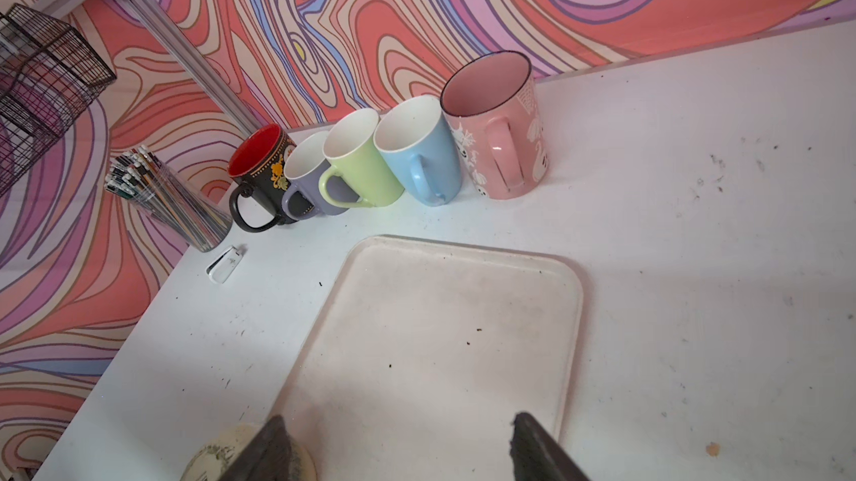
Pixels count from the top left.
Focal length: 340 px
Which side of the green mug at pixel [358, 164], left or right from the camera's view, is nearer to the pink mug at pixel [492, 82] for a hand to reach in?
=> right
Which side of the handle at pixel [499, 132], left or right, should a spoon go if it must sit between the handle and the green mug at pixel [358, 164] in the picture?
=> left
